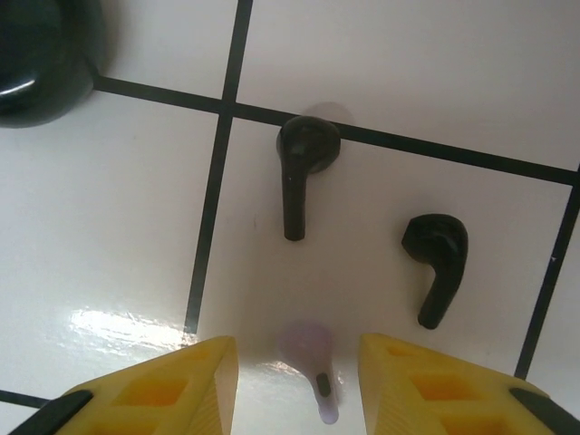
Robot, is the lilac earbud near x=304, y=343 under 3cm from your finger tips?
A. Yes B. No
A
